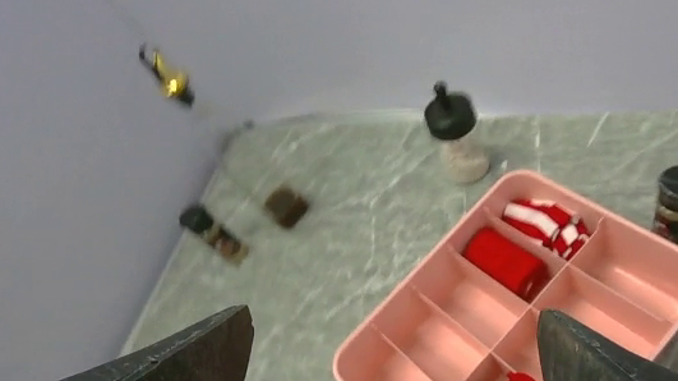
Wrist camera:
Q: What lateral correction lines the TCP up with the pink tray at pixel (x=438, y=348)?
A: right: 3.6 centimeters
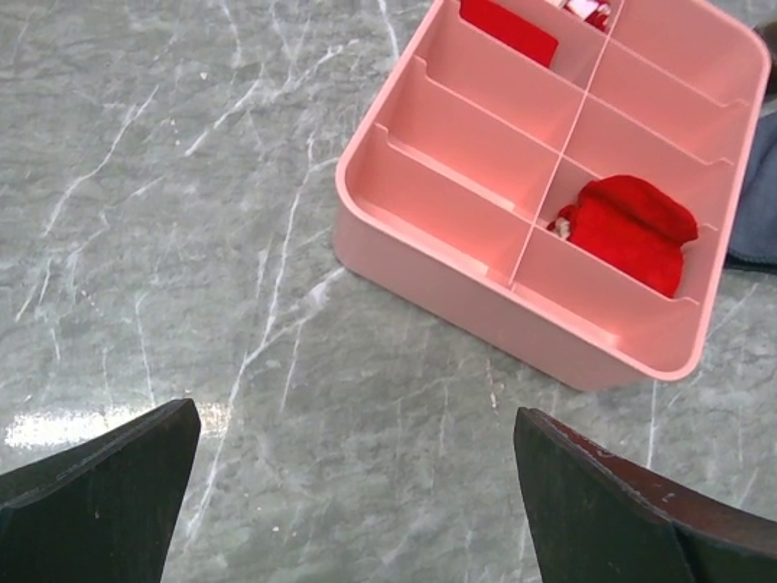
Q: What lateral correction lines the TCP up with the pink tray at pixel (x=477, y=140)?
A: right: 7.0 centimeters
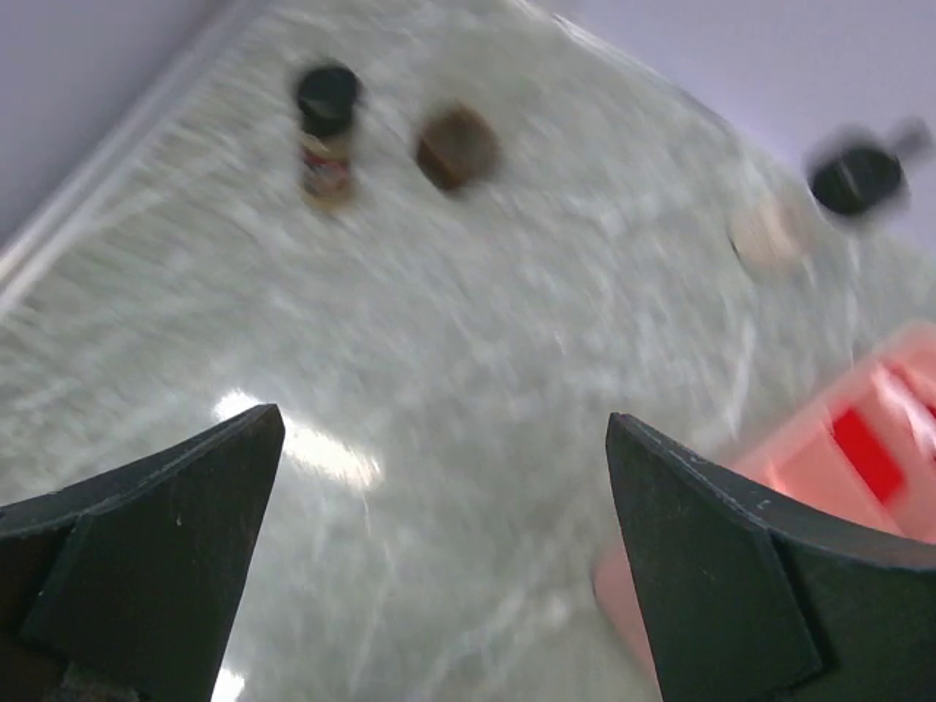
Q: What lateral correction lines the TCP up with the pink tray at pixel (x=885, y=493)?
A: right: 29.2 centimeters
